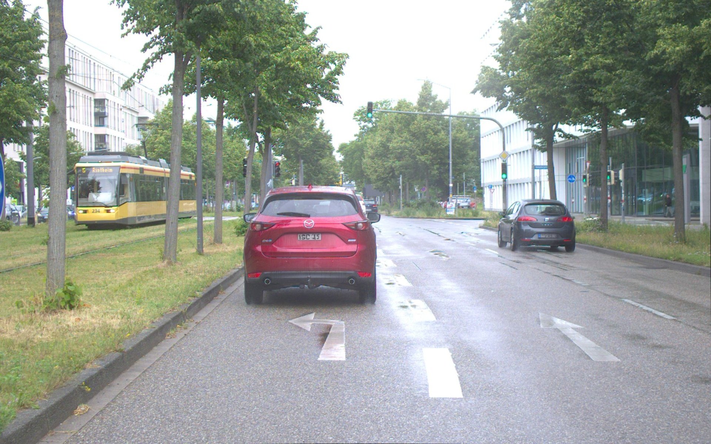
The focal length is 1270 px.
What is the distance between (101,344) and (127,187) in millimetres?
45946

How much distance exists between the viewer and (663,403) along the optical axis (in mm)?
9475

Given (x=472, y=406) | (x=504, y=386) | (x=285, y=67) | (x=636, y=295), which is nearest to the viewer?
(x=472, y=406)

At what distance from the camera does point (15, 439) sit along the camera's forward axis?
7.08 m

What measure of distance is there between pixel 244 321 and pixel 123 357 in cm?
489

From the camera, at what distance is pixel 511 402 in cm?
966

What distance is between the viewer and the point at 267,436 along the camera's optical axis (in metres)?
8.19

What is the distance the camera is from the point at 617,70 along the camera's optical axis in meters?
42.4

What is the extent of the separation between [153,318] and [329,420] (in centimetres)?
557

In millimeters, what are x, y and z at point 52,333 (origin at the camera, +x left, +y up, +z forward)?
(2903, -1119, 12269)

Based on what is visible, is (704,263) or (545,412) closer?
(545,412)

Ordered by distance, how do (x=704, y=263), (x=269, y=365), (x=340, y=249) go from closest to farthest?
(x=269, y=365) < (x=340, y=249) < (x=704, y=263)

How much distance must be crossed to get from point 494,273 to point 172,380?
14533 millimetres

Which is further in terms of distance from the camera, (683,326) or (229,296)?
(229,296)

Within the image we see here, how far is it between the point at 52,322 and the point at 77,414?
5416 mm

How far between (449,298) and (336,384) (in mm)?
8595

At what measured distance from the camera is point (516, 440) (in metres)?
8.14

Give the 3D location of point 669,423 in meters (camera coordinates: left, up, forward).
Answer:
(-2.18, -1.41, 8.76)

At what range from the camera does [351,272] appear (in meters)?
16.5

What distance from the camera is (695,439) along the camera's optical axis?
814 centimetres

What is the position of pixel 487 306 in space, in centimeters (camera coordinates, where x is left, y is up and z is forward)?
(-185, -123, 1757)

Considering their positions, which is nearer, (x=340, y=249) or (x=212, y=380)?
(x=212, y=380)

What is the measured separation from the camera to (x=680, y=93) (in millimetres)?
36103
